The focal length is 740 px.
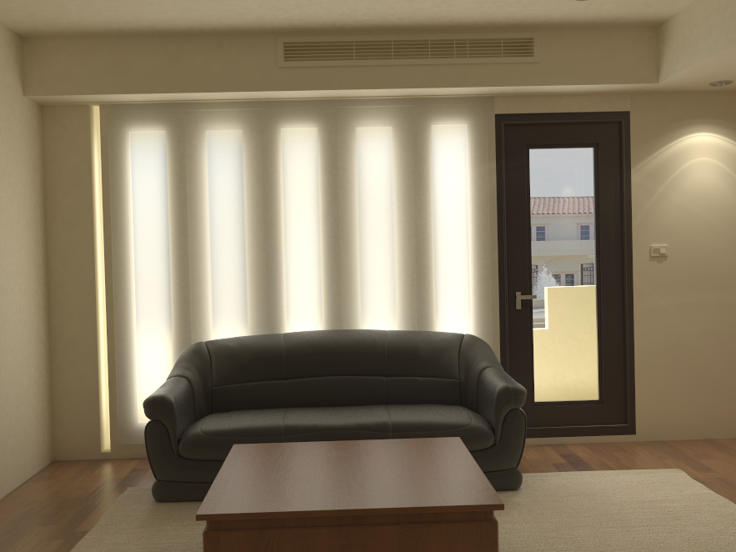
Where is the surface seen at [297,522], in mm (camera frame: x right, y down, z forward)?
(-272, 957, 2882)

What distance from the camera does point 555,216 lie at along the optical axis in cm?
557

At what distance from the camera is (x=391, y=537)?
2.89m

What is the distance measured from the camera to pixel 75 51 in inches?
198

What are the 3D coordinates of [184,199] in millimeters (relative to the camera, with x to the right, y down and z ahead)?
(-1339, -557, 5370)

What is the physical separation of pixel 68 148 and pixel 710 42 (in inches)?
172

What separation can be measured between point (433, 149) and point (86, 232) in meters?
2.61

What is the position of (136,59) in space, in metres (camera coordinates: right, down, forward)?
(-1.60, -1.49, 5.05)

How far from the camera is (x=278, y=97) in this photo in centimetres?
529

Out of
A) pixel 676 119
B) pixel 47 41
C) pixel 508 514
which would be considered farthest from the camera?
pixel 676 119

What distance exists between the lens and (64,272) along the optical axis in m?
5.37

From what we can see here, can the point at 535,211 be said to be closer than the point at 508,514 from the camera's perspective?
No

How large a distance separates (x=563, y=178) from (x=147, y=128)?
3.09 metres

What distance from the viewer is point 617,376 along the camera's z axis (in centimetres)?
559

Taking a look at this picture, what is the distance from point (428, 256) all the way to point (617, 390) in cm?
175

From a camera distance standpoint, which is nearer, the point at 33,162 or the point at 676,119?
the point at 33,162

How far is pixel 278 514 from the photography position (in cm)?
285

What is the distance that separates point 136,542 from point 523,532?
6.55 feet

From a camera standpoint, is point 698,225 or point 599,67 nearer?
point 599,67

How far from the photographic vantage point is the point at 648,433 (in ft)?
18.3

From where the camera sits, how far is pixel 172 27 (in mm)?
4898

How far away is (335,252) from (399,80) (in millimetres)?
1306

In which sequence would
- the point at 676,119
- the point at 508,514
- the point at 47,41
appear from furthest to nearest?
the point at 676,119 → the point at 47,41 → the point at 508,514
